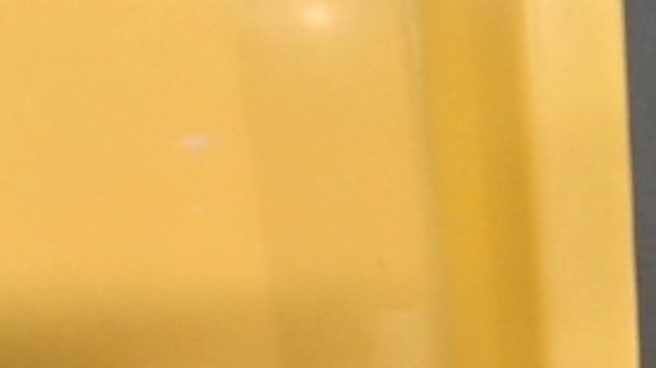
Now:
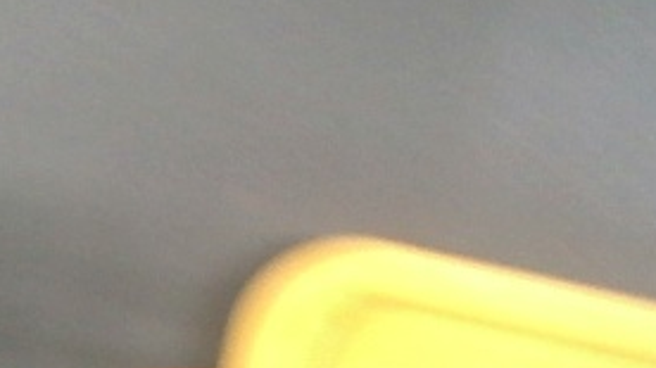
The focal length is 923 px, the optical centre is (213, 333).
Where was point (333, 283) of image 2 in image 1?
out of view
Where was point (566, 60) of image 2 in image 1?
out of view
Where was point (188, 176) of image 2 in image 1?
out of view
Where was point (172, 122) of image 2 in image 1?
out of view
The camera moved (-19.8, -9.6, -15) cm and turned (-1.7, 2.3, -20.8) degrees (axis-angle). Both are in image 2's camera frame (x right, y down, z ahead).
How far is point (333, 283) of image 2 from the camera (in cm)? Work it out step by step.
Match in image 1: out of view, so can't triangulate
Estimated depth: about 26.9 cm
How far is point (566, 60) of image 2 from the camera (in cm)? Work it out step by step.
Match in image 1: out of view, so can't triangulate
Estimated depth: about 28.0 cm
